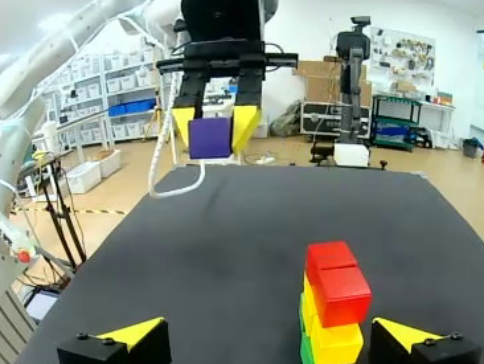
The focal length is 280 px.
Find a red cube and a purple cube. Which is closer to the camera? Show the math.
Red cube: at (343, 293), depth ≈ 17.2 cm
Purple cube: at (210, 134), depth ≈ 19.3 cm
Depths: 17.2 < 19.3
Closer to the camera: red cube
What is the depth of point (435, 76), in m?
3.661
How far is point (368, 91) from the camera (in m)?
3.516
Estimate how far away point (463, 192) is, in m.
2.442
